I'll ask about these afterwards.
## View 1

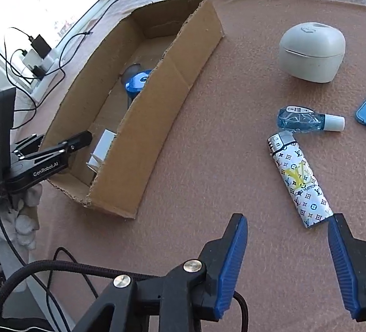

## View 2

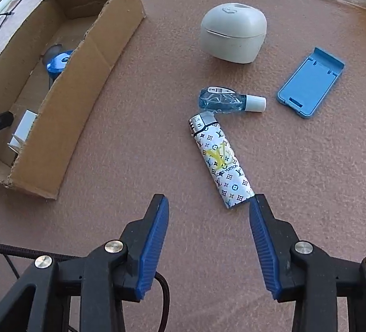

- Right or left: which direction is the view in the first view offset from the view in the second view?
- Left
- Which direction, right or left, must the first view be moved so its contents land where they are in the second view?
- Left
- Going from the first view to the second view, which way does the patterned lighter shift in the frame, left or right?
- Left
